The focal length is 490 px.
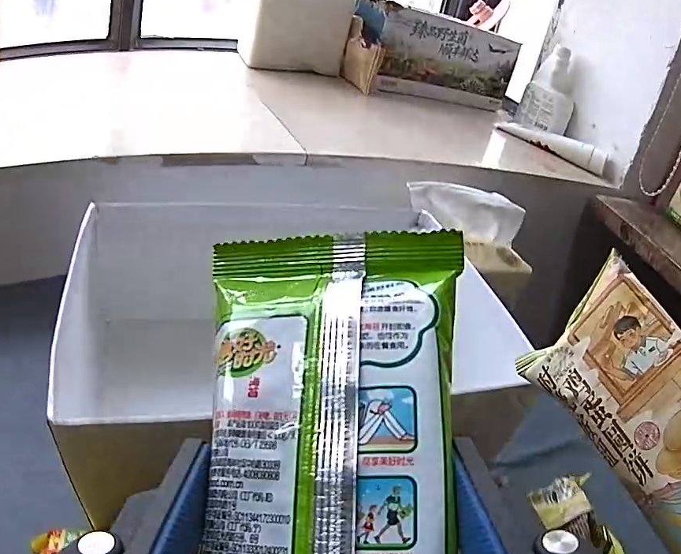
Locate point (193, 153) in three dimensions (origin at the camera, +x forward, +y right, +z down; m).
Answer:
(0.421, -0.133, -0.115)

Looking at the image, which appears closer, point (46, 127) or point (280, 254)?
point (280, 254)

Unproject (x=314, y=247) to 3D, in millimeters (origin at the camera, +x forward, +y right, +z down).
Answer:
(147, -8, -9)

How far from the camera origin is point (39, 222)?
386mm

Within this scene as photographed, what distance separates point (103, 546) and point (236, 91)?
630mm

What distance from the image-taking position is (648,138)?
0.649 metres

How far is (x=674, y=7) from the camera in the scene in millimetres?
540

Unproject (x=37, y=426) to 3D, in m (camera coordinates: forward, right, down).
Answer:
(0.295, -0.224, 0.106)

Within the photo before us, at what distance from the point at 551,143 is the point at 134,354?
703 millimetres

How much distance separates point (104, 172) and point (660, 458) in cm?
44.6

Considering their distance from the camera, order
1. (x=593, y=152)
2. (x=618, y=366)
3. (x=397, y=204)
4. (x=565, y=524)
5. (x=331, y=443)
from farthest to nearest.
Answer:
(x=593, y=152)
(x=397, y=204)
(x=565, y=524)
(x=618, y=366)
(x=331, y=443)

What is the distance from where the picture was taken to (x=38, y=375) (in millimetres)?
332

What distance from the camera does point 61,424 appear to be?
182mm

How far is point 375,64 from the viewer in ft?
2.334

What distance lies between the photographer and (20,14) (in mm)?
668

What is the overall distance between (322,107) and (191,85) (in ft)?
0.607

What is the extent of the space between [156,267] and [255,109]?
27.4 cm

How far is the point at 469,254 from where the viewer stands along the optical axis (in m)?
0.473

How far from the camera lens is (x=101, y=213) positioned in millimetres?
338

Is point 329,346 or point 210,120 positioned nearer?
point 329,346

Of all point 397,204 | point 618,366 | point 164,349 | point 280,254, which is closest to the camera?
point 280,254

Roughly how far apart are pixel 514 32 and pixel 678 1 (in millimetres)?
426

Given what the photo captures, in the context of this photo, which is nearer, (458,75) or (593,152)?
(593,152)
